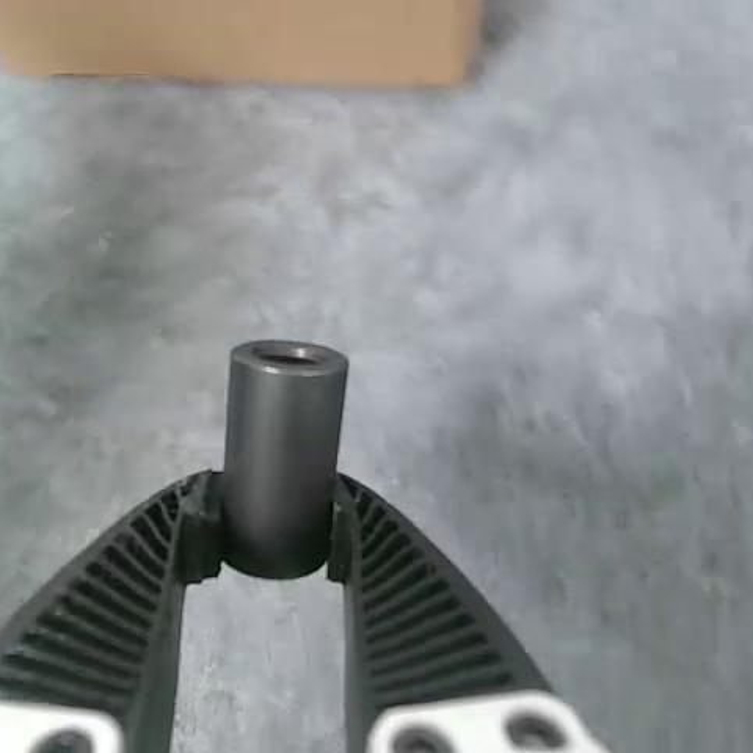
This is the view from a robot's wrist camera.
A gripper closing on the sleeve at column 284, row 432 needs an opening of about 1.9 cm.
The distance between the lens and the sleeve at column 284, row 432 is 11.6 cm.
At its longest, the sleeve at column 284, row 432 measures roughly 4.2 cm.
